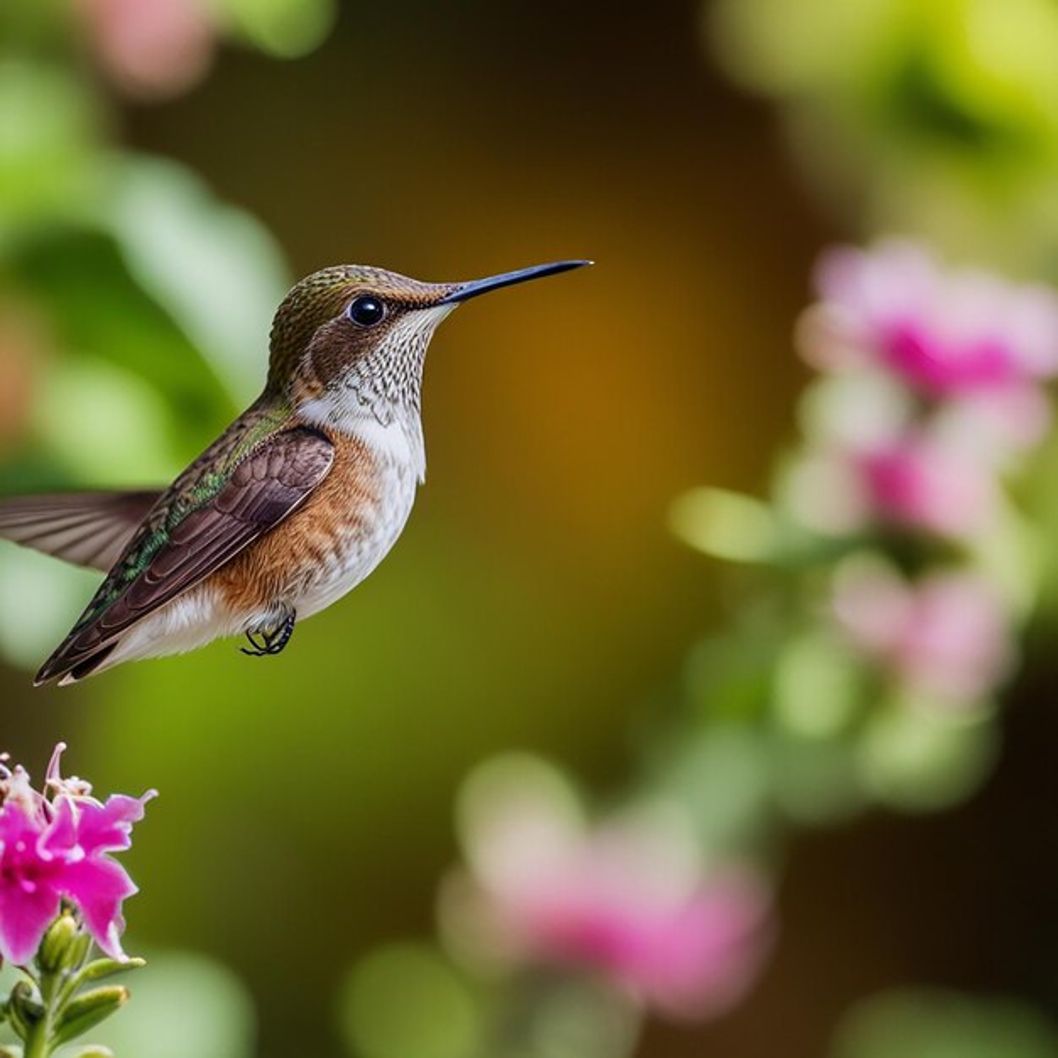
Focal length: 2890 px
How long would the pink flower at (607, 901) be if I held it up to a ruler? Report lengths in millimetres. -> 46 mm
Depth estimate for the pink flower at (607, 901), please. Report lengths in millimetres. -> 426 mm
